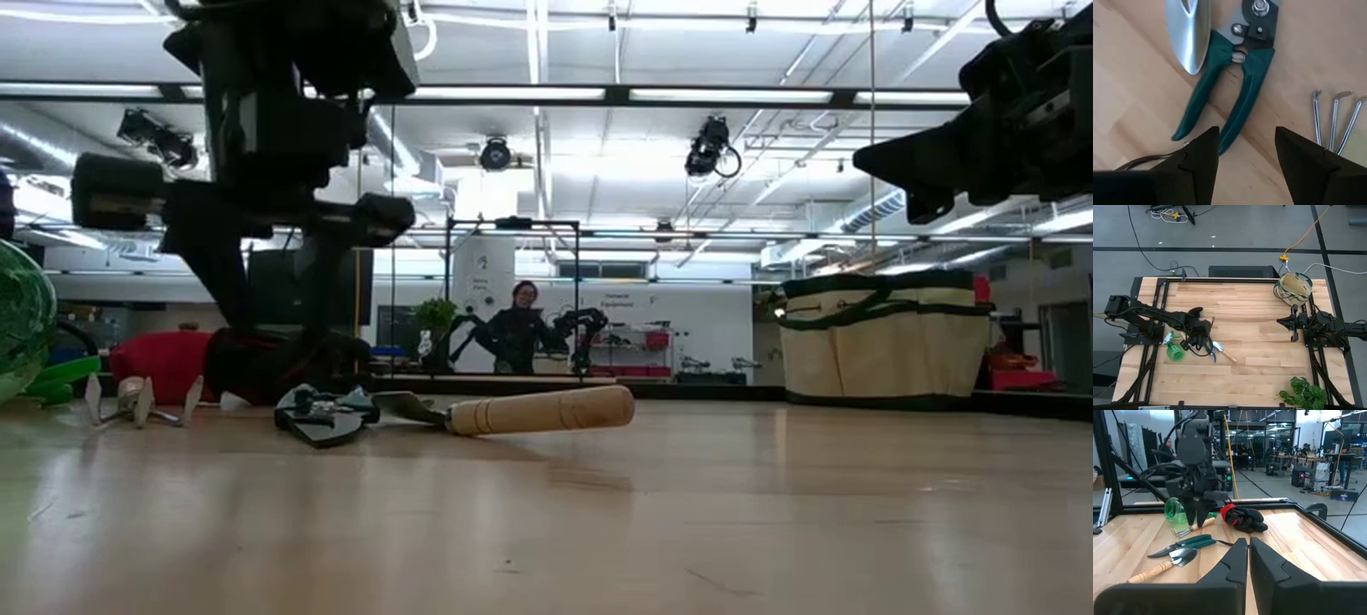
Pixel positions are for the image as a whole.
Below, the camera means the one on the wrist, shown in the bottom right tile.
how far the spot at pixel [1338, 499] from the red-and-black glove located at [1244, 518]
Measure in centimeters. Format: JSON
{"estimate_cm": 428.4}
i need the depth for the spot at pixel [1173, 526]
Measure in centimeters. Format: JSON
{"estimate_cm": 61.4}
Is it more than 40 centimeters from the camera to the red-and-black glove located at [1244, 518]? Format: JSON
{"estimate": true}
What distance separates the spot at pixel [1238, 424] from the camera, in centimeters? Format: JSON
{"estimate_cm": 596.2}
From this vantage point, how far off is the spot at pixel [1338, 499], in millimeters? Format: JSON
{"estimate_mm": 4123}
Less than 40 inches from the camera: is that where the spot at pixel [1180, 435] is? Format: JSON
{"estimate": true}
